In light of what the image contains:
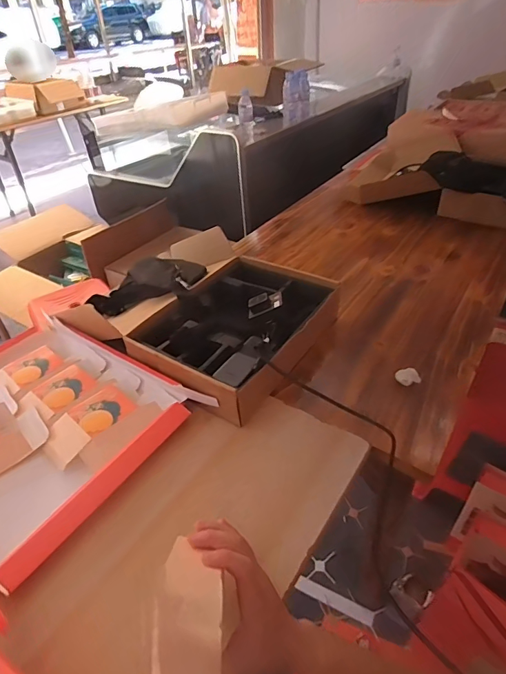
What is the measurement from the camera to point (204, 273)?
3.148 feet

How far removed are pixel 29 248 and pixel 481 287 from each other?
7.441ft

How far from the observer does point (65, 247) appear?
240.5 cm

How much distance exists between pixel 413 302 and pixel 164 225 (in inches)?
62.53

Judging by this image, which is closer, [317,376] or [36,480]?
[36,480]

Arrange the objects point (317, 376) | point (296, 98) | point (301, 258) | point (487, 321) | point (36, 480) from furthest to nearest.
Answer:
point (296, 98), point (301, 258), point (487, 321), point (317, 376), point (36, 480)

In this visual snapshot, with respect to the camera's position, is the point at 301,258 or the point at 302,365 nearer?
the point at 302,365

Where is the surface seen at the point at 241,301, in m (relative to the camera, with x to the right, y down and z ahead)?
(-0.023, -0.072, 0.860)

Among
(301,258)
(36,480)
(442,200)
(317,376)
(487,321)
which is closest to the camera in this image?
(36,480)

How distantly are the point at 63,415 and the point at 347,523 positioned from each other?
3.066 ft

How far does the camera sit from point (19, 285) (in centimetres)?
199.3

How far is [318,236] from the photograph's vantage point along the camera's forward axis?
3.931 feet

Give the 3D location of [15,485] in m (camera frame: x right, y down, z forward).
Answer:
(-0.349, 0.218, 0.621)

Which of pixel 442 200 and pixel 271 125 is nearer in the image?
pixel 442 200

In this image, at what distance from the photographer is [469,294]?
927 mm

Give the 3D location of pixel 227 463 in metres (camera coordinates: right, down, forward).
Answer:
(-0.040, 0.194, 0.649)

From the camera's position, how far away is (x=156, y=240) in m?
2.21

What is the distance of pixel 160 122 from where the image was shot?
2.16 meters

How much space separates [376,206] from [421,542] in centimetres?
103.6

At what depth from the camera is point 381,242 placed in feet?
4.57

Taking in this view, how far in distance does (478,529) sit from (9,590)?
2.778 feet

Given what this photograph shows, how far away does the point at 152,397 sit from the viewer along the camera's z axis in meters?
0.73

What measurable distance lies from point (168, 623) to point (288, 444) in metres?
0.31
